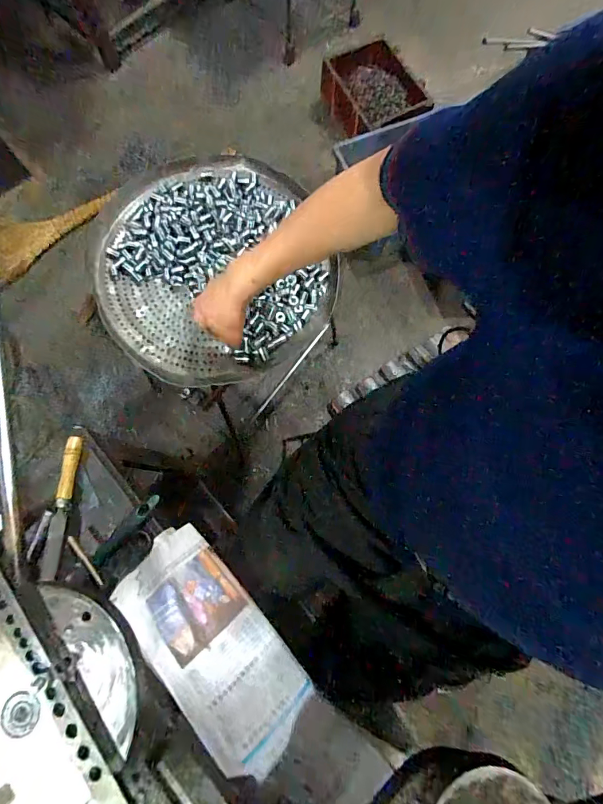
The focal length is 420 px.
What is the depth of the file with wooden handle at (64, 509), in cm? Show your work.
Opposite edges: (78, 435), (46, 582)
Actual size ≈ 18.6 cm
Size in the image = √((78 − 46)² + (582 − 435)²) = 150 px
Distance = focal length × actual size ÷ size in the image = 420 × 18.6 ÷ 150 = 52.1 cm
